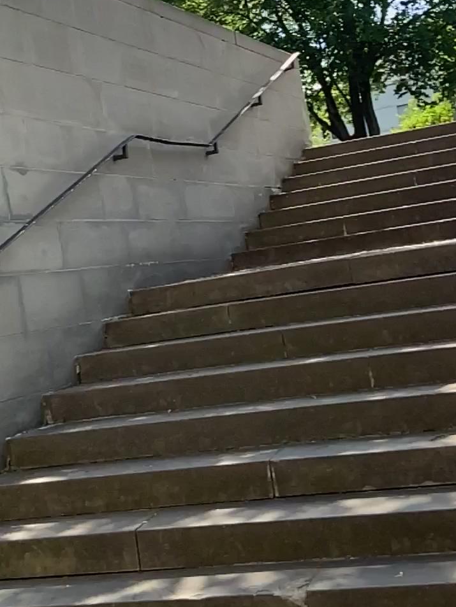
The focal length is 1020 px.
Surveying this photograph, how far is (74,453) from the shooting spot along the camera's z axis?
454cm

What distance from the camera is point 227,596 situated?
357 centimetres

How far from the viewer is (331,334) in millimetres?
5016

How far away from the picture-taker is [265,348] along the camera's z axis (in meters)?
5.06

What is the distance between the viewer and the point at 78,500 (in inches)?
165

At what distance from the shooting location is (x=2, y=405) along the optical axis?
4830 mm

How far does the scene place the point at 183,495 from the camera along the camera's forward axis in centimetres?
412
